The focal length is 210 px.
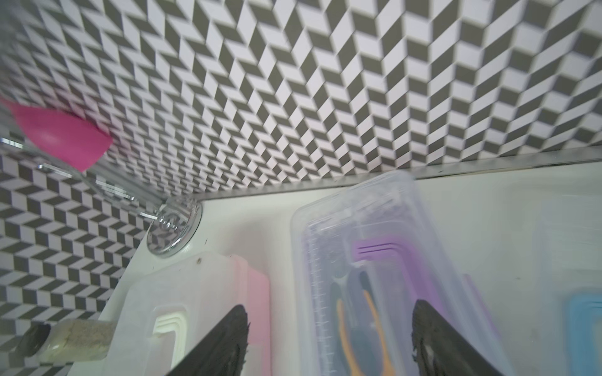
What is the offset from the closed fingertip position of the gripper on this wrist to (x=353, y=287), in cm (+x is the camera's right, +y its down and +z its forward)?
(6.1, 7.3, 19.8)

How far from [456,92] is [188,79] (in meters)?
0.343

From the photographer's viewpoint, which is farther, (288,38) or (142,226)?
(142,226)

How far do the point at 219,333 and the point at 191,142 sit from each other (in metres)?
0.401

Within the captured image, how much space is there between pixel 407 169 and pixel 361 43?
0.208m

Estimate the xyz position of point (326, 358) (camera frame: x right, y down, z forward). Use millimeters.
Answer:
(25, 192, 259)

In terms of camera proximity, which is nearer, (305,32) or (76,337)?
(305,32)

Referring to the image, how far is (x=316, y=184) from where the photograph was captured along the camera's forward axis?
1.380 ft

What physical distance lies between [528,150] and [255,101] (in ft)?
1.270

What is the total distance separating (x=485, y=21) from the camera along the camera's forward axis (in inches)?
7.54

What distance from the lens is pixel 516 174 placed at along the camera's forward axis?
300 mm

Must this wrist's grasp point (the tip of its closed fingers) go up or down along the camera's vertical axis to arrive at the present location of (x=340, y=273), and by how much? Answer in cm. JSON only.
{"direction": "down", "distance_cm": 6.1}

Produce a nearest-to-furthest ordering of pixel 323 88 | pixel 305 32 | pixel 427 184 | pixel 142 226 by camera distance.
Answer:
pixel 305 32 → pixel 323 88 → pixel 427 184 → pixel 142 226

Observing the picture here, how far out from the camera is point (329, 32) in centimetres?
21.9

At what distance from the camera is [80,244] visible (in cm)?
52.0

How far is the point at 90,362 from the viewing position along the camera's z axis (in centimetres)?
40.5

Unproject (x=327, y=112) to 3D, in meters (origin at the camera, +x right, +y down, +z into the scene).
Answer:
(0.030, -0.104, 0.295)

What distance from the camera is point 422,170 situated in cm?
34.5

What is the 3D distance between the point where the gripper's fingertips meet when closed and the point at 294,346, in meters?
0.232

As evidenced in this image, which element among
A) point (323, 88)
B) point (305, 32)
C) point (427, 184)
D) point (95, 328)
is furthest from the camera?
point (95, 328)

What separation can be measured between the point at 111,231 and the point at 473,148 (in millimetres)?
835

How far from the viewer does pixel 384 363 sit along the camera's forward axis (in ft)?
0.786

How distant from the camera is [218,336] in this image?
0.074 metres

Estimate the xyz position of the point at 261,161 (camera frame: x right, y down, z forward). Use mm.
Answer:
(-86, -54, 407)

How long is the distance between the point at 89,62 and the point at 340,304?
47.7 centimetres

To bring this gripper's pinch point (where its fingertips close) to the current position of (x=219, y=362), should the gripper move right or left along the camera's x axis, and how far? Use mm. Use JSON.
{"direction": "left", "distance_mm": 35}

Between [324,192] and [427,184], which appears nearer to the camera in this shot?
[427,184]
